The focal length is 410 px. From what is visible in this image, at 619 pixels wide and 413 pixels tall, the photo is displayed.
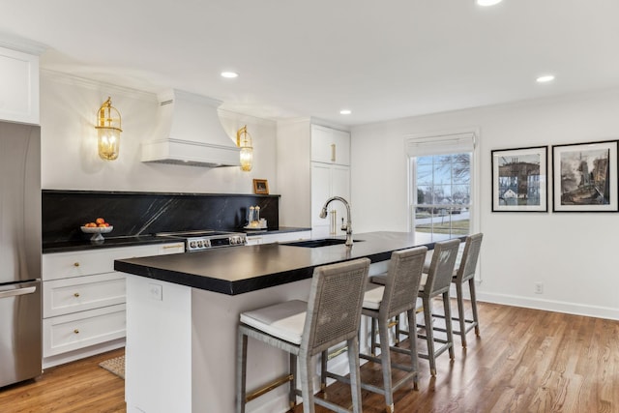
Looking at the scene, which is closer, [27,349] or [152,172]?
[27,349]

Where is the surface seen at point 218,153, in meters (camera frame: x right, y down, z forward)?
(-1.01, -0.59, 4.50)

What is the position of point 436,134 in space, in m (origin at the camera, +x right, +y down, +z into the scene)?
(1.69, -0.95, 5.42)

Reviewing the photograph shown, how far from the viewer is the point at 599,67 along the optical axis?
3.55 m

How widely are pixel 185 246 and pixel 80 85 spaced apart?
1795mm

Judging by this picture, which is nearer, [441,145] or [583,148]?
[583,148]

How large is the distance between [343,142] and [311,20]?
3542 mm

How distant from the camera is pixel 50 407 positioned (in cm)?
250

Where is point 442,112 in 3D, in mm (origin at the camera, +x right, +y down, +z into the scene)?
(1738, -1226, 5328)

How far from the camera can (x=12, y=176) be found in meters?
2.76

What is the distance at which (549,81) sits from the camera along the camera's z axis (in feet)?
13.0

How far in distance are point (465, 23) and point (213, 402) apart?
2692 millimetres

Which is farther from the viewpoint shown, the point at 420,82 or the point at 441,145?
the point at 441,145

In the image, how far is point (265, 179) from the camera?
573cm

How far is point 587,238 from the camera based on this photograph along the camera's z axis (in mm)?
4410

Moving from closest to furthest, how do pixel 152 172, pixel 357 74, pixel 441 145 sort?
pixel 357 74 → pixel 152 172 → pixel 441 145

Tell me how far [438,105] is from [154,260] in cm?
397

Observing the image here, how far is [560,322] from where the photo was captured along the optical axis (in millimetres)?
4172

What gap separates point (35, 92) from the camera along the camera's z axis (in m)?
2.96

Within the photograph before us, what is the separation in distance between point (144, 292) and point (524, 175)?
172 inches

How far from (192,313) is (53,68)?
290 centimetres

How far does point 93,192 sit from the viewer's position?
389 centimetres

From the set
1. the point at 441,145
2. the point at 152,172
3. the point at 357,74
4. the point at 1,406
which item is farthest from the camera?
the point at 441,145
